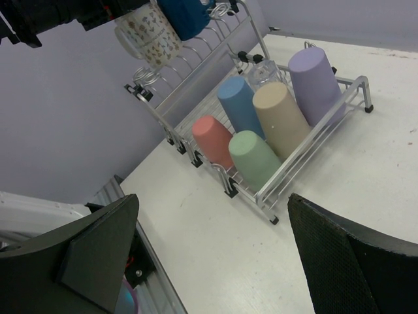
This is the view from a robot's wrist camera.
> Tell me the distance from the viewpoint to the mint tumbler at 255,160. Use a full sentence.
The depth of the mint tumbler at 255,160 is 0.418 m.
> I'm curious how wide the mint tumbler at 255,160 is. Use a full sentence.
From the image, the width of the mint tumbler at 255,160 is estimated at 0.066 m.
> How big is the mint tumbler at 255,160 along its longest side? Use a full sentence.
Judging from the image, the mint tumbler at 255,160 is about 0.094 m long.
